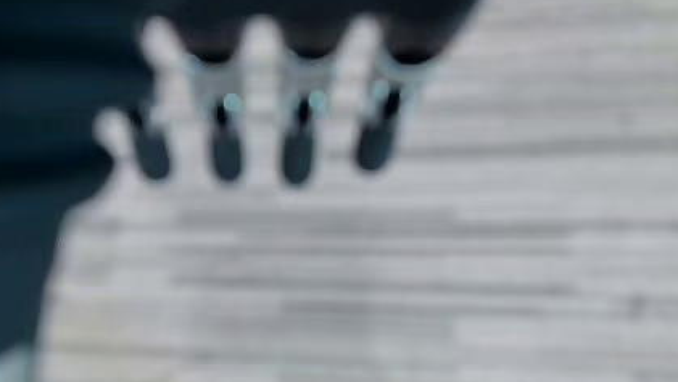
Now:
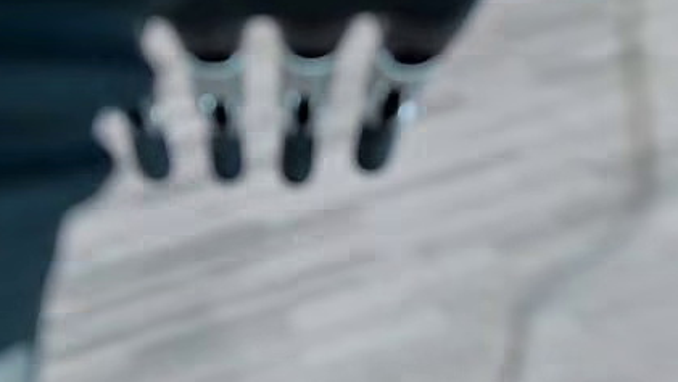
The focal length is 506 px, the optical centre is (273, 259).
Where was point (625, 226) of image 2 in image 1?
out of view
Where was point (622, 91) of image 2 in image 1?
out of view
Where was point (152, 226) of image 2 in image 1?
[337, 186]
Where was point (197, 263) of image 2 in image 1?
[373, 237]
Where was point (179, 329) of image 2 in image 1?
[337, 297]
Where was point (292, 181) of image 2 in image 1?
on the gripper
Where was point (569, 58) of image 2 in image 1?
out of view
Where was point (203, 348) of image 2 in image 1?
[356, 324]
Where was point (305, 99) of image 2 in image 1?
on the gripper
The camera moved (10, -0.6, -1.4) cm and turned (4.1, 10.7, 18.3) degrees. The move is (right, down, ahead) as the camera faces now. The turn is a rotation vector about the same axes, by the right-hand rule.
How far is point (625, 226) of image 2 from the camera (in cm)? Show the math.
Same point in image 1: out of view, so can't triangulate
Depth by eye ≈ 64.3 cm
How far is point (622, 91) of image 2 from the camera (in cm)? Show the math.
Same point in image 1: out of view, so can't triangulate
Depth by eye ≈ 71.2 cm
